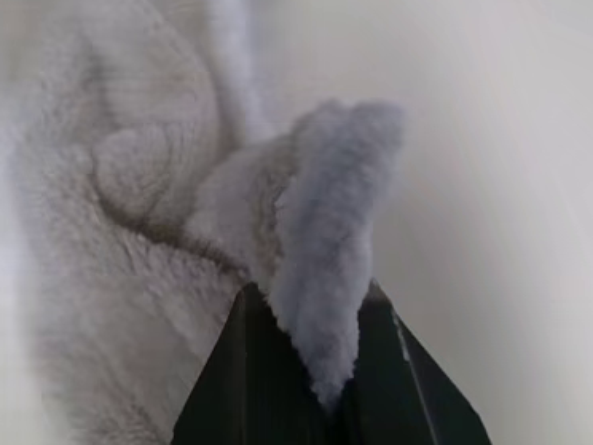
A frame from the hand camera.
**the camera and point column 145, row 359 less than 0.04 m apart?
Options: No | Yes**
No

**Measure how far point column 329, row 185 and point column 145, row 359 are from each other.
Options: 0.070 m | 0.041 m**
0.041 m

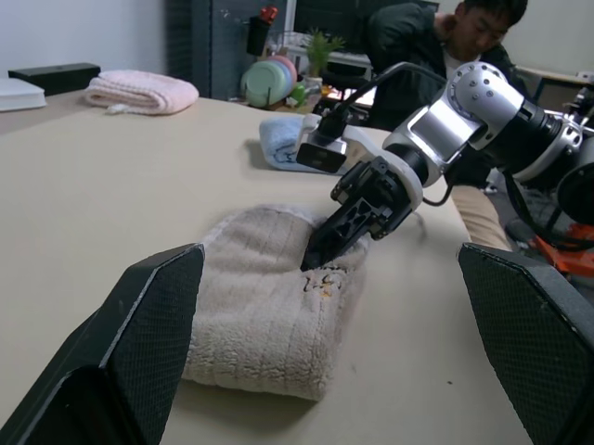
**the camera and point column 399, row 13 less than 0.6 m apart?
Options: Yes | No**
No

**Measure how far point column 418, row 397 and point column 551, row 430 are from each other.
Options: 0.076 m | 0.162 m**
0.162 m

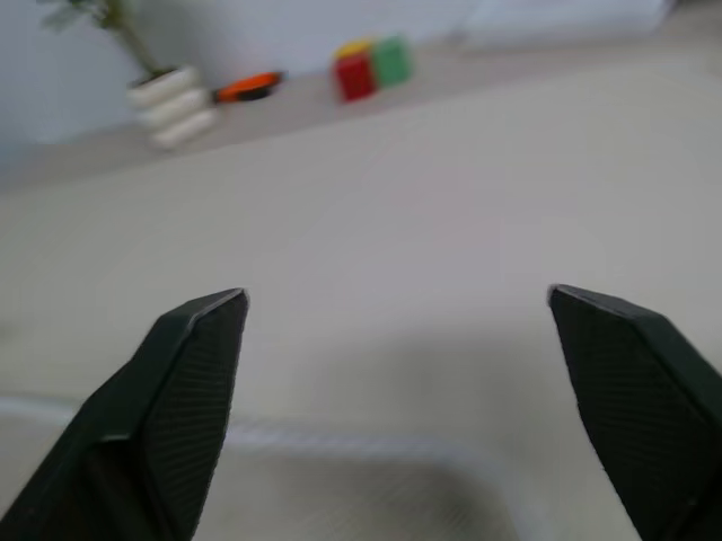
**the camera and point column 220, row 386 less than 0.04 m apart?
Options: No | Yes**
No

**Measure how far point column 161, row 409 and point column 220, row 386 are from each other. Report lengths in m.**
0.021 m

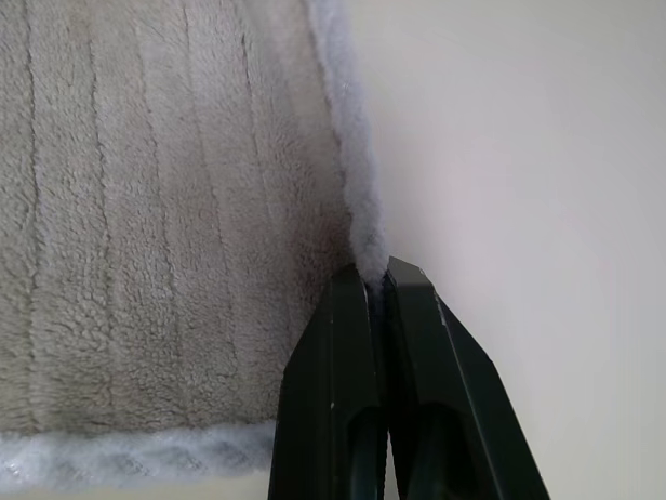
**the camera and point column 134, row 119 less than 0.2 m apart?
Options: No | Yes**
Yes

**Measure how far point column 314, row 337 and point column 197, row 288 are from each other.
Options: 0.008 m | 0.032 m | 0.004 m | 0.016 m**
0.032 m

